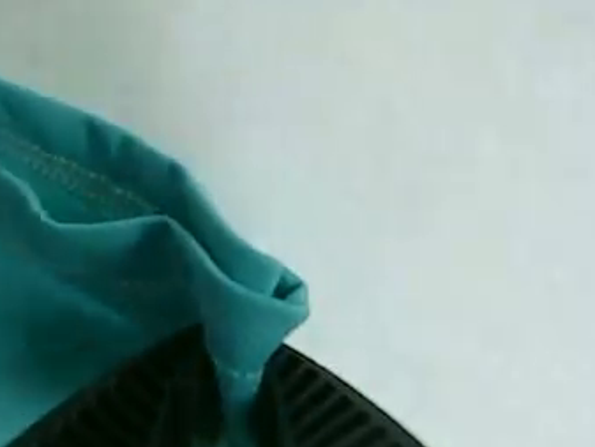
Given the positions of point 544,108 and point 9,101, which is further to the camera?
point 544,108

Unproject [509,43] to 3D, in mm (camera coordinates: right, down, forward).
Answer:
(58, -49, 221)

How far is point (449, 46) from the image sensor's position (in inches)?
8.58

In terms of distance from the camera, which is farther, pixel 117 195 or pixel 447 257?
pixel 447 257

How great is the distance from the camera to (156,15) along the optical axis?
20.0 cm

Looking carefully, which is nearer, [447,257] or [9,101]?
[9,101]

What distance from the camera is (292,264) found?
0.22 meters

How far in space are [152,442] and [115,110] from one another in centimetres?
11.6

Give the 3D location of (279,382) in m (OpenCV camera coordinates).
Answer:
(-0.003, 0.024, 0.119)

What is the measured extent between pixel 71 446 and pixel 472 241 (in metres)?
0.15

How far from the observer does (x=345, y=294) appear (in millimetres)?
224

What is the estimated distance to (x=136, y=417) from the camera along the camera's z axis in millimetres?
110

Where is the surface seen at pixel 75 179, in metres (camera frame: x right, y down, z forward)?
(-0.044, -0.009, 0.155)

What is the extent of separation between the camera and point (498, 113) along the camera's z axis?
223 millimetres

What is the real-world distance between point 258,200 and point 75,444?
12.0 cm

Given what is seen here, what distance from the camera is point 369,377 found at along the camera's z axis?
0.23m

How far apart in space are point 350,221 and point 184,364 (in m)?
0.10

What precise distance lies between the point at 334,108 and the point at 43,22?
0.253 feet

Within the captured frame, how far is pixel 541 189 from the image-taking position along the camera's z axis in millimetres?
228

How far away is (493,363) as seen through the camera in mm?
233
